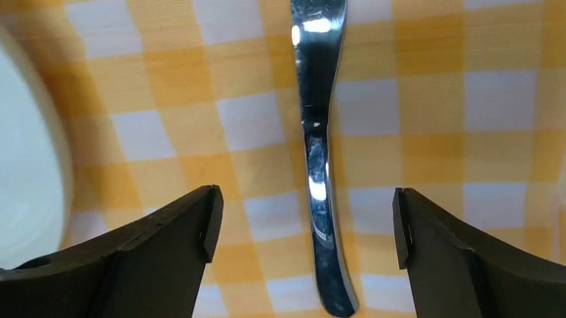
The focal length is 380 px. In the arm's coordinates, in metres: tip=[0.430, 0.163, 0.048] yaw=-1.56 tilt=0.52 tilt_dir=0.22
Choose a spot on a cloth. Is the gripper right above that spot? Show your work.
Cloth: pixel (150, 20)
Going straight down, the gripper lands at: (314, 170)
Error right in the image ≈ -0.066 m
Error up in the image ≈ 0.064 m
Image right, in the arm's axes = (cos(yaw), sin(yaw)) = (cos(-1.56), sin(-1.56)) = (0.011, -1.000)
Image up, in the arm's axes = (-sin(yaw), cos(yaw)) = (1.000, 0.011)
Move = error right * image right + error up * image up = -0.066 * (0.011, -1.000) + 0.064 * (1.000, 0.011) = (0.063, 0.067) m
New position = tip + move = (0.430, 0.163) + (0.063, 0.067) = (0.493, 0.230) m
Length of the move = sqrt(0.063^2 + 0.067^2) = 0.092 m
Lined up (within 0.02 m)? 0.092 >= 0.02, so no
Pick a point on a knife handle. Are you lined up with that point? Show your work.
Knife handle: pixel (335, 287)
Going straight down, the gripper lands at: (314, 170)
Error right in the image ≈ 0.010 m
Error up in the image ≈ -0.065 m
Image right, in the arm's axes = (cos(yaw), sin(yaw)) = (cos(-1.56), sin(-1.56)) = (0.011, -1.000)
Image up, in the arm's axes = (-sin(yaw), cos(yaw)) = (1.000, 0.011)
Move = error right * image right + error up * image up = 0.010 * (0.011, -1.000) + (-0.065) * (1.000, 0.011) = (-0.065, -0.011) m
New position = tip + move = (0.430, 0.163) + (-0.065, -0.011) = (0.365, 0.152) m
Length of the move = sqrt((-0.065)^2 + (-0.011)^2) = 0.066 m
Lined up (within 0.02 m)? 0.066 >= 0.02, so no
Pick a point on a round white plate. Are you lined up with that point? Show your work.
Round white plate: pixel (35, 162)
Going straight down, the gripper lands at: (314, 170)
Error right in the image ≈ -0.138 m
Error up in the image ≈ -0.004 m
Image right, in the arm's axes = (cos(yaw), sin(yaw)) = (cos(-1.56), sin(-1.56)) = (0.011, -1.000)
Image up, in the arm's axes = (-sin(yaw), cos(yaw)) = (1.000, 0.011)
Move = error right * image right + error up * image up = -0.138 * (0.011, -1.000) + (-0.004) * (1.000, 0.011) = (-0.006, 0.138) m
New position = tip + move = (0.430, 0.163) + (-0.006, 0.138) = (0.424, 0.301) m
Length of the move = sqrt((-0.006)^2 + 0.138^2) = 0.138 m
Lined up (within 0.02 m)? 0.138 >= 0.02, so no
